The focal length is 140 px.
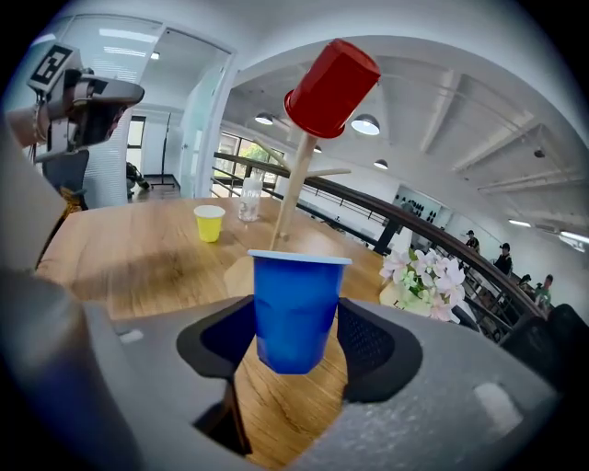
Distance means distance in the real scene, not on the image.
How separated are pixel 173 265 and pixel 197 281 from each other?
0.227 ft

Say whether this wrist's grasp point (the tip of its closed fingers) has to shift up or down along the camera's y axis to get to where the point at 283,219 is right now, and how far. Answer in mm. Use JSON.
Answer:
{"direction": "up", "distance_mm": 69}

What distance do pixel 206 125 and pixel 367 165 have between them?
233.83 inches

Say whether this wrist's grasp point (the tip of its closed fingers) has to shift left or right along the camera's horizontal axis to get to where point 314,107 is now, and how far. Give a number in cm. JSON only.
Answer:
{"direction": "right", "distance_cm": 2.4}

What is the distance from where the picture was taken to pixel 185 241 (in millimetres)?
290

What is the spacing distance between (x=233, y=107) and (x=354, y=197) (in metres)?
4.893

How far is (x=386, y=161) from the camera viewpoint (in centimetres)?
469.7

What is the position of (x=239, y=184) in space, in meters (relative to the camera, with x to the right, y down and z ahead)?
(-2.262, -1.879, 5.301)

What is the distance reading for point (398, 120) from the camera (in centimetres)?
288.4

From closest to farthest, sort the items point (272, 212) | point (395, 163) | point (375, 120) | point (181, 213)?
1. point (181, 213)
2. point (272, 212)
3. point (375, 120)
4. point (395, 163)

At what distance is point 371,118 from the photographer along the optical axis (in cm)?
172.2

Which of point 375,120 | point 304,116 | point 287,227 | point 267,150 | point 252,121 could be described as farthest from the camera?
point 252,121

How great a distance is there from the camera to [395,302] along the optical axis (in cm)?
25.8

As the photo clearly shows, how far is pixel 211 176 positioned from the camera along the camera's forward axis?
166.1cm

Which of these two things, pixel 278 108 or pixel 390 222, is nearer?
pixel 390 222

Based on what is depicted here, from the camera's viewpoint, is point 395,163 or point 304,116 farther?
point 395,163

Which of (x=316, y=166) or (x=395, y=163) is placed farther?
(x=316, y=166)

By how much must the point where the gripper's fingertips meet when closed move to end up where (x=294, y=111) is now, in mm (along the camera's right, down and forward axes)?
(7, -166, 2)

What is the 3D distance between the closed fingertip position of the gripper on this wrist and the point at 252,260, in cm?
21.3

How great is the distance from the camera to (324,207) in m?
6.921

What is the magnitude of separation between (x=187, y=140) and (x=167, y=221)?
7.892 ft

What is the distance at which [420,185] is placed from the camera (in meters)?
4.178

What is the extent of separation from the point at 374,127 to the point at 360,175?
423.3 cm

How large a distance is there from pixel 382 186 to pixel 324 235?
241.78 inches

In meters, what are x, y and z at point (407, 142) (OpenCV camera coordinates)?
(3.990, -3.147, 3.641)

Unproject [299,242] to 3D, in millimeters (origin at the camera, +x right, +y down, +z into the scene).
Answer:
(15, 41, 466)

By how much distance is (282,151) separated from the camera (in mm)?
5861
